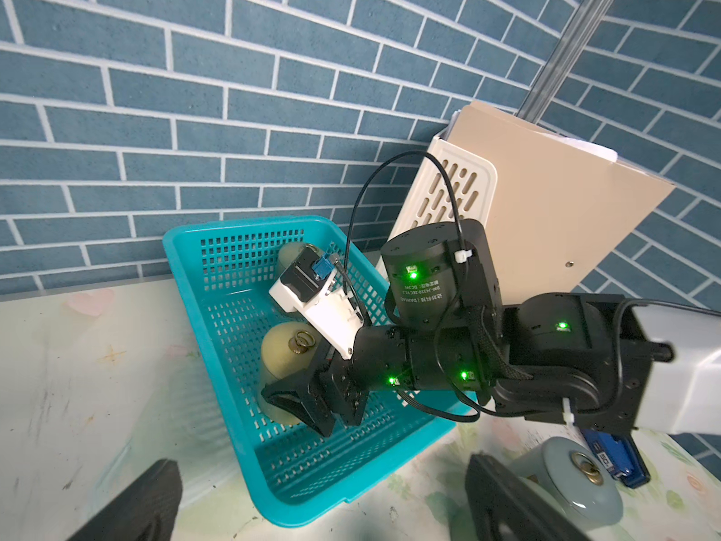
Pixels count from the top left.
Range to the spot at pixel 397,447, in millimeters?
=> 269 mm
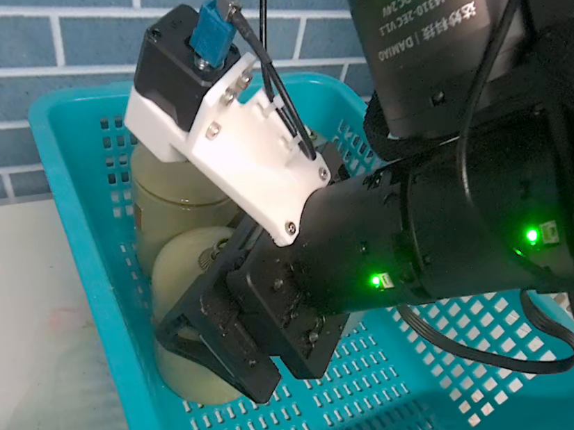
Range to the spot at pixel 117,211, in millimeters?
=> 397 mm
